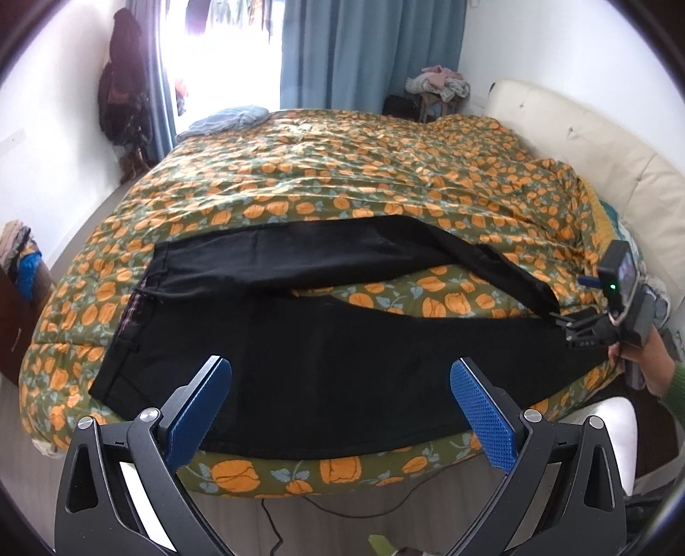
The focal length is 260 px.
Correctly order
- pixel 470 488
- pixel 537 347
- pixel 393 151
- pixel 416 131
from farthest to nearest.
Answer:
pixel 416 131, pixel 393 151, pixel 470 488, pixel 537 347

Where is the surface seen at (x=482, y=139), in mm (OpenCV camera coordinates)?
(729, -726, 1048)

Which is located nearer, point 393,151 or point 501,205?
point 501,205

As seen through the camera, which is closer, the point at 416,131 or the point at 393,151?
the point at 393,151

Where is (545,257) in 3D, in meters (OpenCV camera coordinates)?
(0.545, -0.066, 0.535)

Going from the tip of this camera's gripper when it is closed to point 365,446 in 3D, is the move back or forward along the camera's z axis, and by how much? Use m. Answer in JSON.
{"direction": "forward", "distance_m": 0.112}

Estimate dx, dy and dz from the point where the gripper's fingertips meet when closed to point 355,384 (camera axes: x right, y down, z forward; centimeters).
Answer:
(2.0, 8.5, 16.1)

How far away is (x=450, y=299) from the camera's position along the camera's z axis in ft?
1.36

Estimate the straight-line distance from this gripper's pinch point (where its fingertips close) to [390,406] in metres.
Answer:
0.19

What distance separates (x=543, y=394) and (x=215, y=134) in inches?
58.44

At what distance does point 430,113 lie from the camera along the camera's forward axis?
1952 mm

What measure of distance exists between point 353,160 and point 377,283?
58.5cm

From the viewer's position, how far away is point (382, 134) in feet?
3.62

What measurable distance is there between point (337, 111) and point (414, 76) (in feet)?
4.06

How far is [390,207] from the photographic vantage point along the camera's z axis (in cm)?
58.3

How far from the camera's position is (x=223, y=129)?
3.511 feet

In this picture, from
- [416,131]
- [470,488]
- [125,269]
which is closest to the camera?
[125,269]

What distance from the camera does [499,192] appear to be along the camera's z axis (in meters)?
0.77

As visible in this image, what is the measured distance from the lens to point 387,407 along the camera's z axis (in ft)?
0.90

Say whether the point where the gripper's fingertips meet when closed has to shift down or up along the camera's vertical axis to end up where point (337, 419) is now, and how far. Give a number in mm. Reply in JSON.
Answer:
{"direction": "down", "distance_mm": 116}

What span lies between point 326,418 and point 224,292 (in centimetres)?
22.6

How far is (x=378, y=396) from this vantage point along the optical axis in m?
0.28

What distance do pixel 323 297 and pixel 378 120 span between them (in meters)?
1.38

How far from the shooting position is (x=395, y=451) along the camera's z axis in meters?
0.24

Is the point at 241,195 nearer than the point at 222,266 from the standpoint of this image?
No

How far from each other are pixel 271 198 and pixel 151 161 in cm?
241.3

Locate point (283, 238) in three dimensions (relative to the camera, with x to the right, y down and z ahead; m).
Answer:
(-0.102, -0.082, 0.480)
